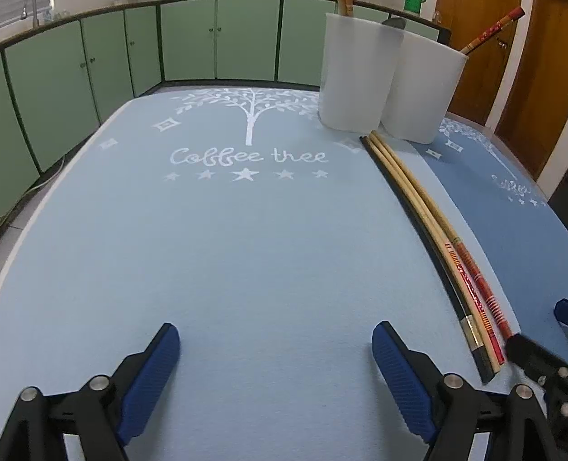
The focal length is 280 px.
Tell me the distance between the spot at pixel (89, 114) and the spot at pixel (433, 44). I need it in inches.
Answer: 64.2 inches.
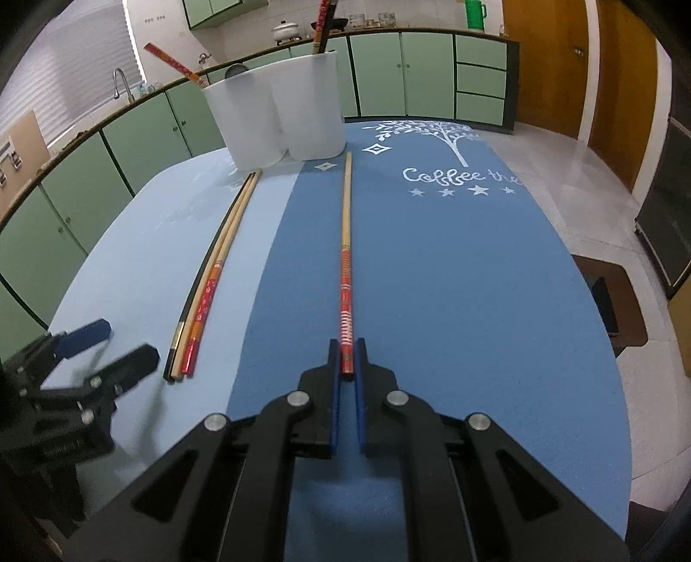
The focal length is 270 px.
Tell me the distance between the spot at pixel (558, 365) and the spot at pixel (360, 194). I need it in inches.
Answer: 7.6 inches.
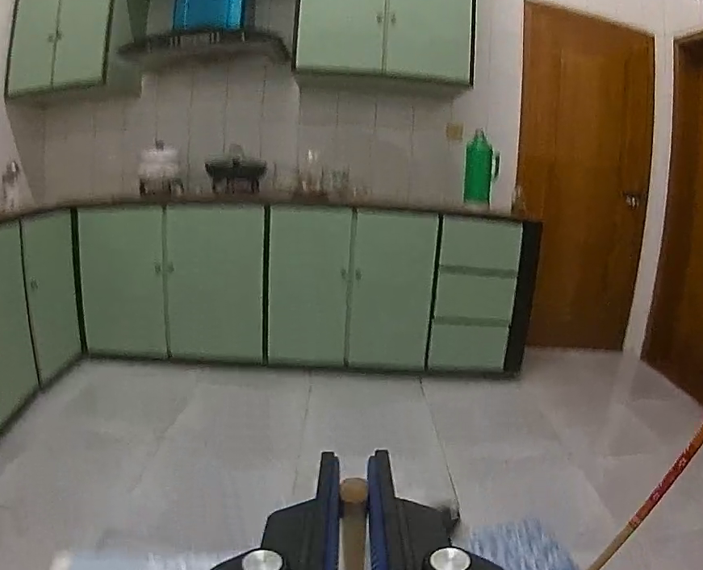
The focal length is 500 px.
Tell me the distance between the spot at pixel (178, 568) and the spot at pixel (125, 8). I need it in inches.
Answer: 101.4 inches.
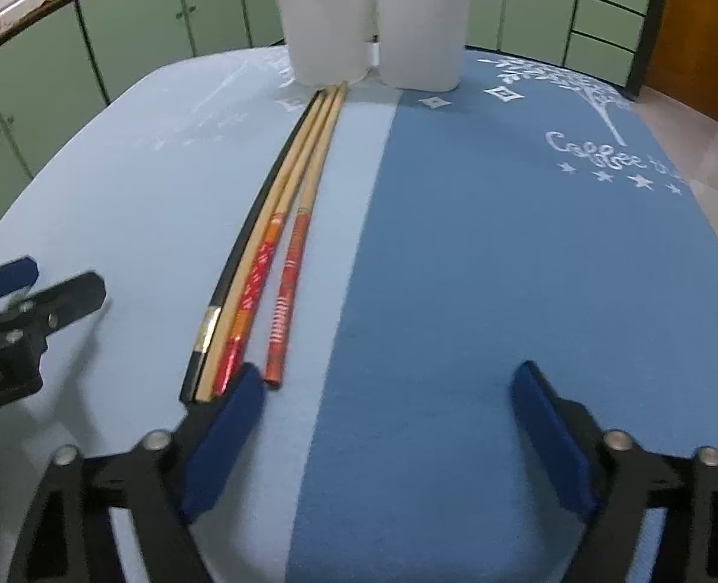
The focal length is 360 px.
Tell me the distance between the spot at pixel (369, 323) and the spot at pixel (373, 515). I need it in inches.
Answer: 2.7 inches.
